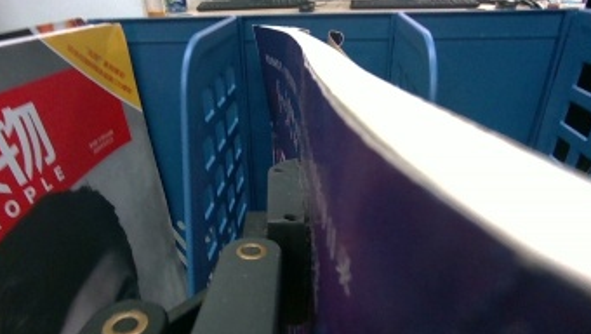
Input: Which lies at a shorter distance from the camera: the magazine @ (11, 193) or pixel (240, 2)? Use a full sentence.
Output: Checking the magazine @ (11, 193) against pixel (240, 2), the one with less depth is the magazine @ (11, 193).
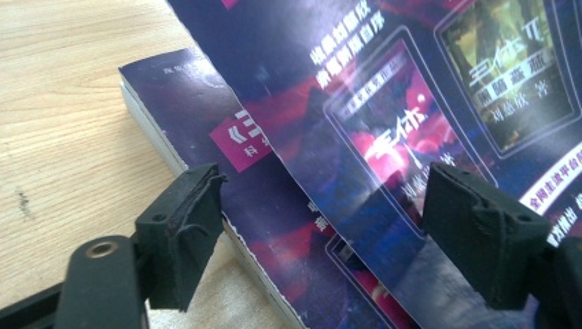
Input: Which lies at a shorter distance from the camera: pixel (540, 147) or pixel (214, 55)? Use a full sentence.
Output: Checking pixel (540, 147) against pixel (214, 55), the one with less depth is pixel (214, 55).
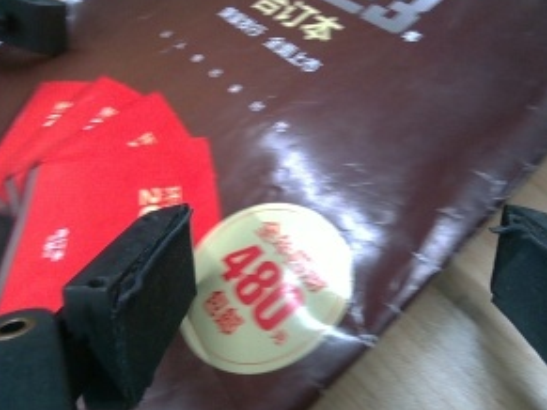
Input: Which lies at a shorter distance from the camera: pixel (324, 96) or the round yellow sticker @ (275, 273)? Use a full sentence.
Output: Checking pixel (324, 96) against the round yellow sticker @ (275, 273), the one with less depth is the round yellow sticker @ (275, 273).
